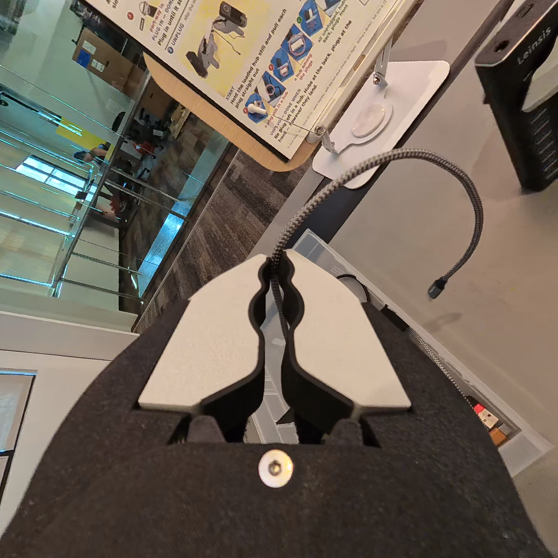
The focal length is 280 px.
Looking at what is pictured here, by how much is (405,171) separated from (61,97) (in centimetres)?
657.2

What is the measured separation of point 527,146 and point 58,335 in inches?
135.60

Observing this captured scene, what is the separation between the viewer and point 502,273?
289 millimetres

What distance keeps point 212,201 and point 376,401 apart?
9.484 feet

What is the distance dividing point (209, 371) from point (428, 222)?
37.3 cm

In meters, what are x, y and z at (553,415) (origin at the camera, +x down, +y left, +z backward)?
(0.114, -0.230, -0.235)

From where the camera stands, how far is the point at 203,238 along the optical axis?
2.63m

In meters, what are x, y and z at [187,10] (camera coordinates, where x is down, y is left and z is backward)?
(-0.296, 0.101, -0.299)

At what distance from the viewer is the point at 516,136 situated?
235 millimetres

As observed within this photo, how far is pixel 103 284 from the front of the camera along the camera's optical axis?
4054mm

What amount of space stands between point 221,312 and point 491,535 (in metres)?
0.07

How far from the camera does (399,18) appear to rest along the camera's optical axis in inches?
12.35

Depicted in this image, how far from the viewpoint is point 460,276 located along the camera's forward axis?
1.037 feet

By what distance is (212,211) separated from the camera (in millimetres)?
2674

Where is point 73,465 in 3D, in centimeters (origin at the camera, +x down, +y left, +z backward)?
(3.5, 3.9, -5.3)

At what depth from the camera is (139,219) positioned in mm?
4951

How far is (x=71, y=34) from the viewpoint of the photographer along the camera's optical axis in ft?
14.30

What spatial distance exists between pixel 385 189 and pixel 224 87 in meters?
0.27
